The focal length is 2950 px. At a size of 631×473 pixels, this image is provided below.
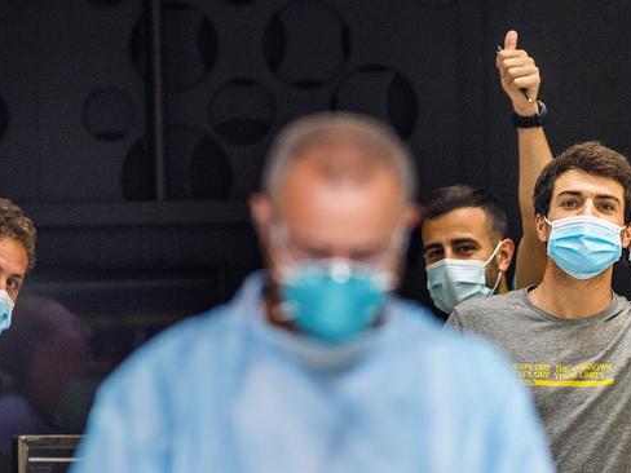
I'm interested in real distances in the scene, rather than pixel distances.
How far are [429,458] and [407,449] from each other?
0.03 metres

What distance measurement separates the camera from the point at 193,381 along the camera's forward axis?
369 centimetres

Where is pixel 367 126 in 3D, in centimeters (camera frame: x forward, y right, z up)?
(375, 7, 14)

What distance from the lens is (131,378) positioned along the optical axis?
12.2 ft

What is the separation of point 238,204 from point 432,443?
617 centimetres

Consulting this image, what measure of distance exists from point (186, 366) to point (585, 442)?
3154 millimetres

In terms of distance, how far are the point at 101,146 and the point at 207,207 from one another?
483mm

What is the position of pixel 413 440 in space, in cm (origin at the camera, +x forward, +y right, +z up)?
(362, 12, -25)

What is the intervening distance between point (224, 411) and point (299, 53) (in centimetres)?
631

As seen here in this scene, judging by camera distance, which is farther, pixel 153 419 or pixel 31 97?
pixel 31 97

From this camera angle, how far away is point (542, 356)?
23.2 feet

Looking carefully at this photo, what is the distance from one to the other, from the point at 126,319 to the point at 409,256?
39.5 inches

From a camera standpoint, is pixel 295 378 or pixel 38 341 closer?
pixel 295 378

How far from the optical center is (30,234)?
7532mm

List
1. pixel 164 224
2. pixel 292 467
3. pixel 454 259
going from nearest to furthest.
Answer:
1. pixel 292 467
2. pixel 454 259
3. pixel 164 224

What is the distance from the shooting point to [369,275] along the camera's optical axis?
11.7ft

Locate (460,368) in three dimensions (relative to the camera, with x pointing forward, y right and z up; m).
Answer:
(3.71, 0.18, -0.17)

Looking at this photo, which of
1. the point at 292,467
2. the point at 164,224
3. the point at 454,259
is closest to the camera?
the point at 292,467

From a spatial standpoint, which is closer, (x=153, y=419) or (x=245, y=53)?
(x=153, y=419)

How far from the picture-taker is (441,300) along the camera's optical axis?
8.22 meters

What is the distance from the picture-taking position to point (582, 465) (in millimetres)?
6762

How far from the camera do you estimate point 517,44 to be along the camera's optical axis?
31.6 ft

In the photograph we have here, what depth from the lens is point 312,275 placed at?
141 inches
